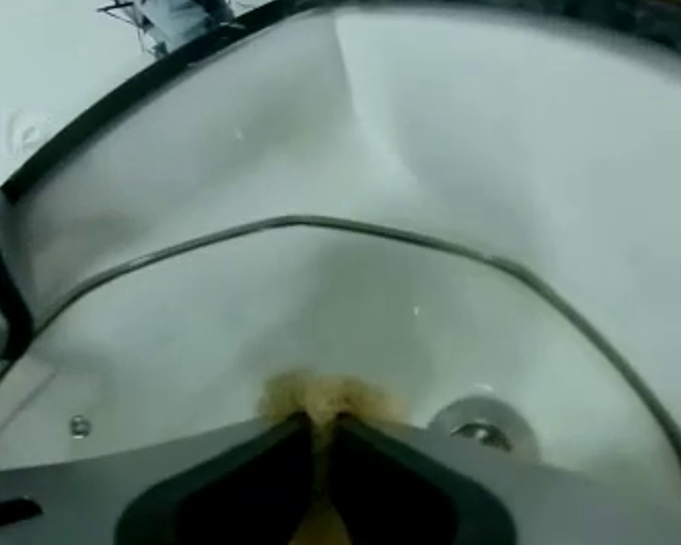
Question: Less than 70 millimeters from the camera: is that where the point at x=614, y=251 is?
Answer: No.

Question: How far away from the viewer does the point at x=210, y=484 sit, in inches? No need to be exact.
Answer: Approx. 2 inches.

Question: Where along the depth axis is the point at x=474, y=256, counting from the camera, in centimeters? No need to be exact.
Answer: Approx. 17 centimeters.

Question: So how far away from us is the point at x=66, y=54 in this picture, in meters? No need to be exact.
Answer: Approx. 0.78 meters.

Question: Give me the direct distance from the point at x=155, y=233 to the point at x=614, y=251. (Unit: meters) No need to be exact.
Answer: Approx. 0.24 meters.

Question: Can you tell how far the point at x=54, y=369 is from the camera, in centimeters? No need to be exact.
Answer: Approx. 13 centimeters.

